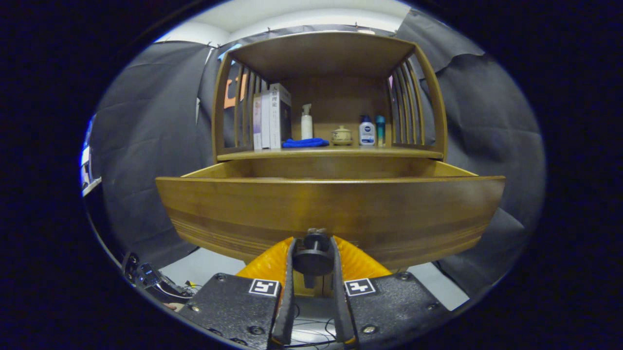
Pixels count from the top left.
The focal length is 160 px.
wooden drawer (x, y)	(331, 209)
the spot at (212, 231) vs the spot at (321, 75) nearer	The spot at (212, 231)
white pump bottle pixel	(306, 124)
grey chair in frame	False
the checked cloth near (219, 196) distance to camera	No checked cloth in view
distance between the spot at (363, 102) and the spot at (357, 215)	0.648 meters
